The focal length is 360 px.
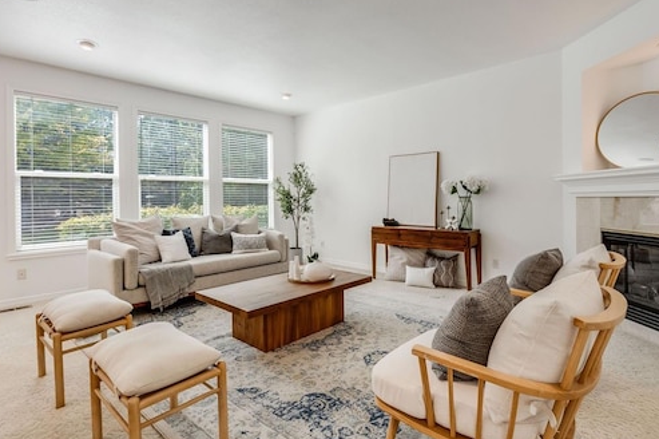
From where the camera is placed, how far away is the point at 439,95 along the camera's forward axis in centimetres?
470

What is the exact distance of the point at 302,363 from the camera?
2504mm

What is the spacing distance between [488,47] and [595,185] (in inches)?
65.9

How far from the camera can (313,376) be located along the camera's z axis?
2.33 m

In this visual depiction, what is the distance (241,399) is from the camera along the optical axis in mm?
2088

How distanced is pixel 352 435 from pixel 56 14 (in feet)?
12.0

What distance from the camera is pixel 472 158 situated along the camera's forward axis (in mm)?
4465

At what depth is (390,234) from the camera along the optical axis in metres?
4.76

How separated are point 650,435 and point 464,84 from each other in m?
3.80

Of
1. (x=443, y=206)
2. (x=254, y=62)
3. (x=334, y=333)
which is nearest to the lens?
(x=334, y=333)

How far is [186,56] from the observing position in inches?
144

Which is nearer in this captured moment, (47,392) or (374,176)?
(47,392)

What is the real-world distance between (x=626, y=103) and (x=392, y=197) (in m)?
2.72

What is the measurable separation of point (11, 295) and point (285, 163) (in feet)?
13.5

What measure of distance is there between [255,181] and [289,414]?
4.55m

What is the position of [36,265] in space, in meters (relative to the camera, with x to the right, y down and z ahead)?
(-3.21, 0.50, 3.90)

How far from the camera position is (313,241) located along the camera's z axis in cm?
637

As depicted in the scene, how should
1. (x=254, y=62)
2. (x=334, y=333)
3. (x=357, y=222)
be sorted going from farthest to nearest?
(x=357, y=222), (x=254, y=62), (x=334, y=333)

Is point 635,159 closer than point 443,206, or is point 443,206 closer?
point 635,159

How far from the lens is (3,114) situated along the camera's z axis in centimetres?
365

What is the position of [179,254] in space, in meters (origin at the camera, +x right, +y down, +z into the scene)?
(-1.65, 0.38, 3.93)

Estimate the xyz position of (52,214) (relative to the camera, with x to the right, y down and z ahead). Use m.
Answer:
(-3.17, -0.06, 4.05)
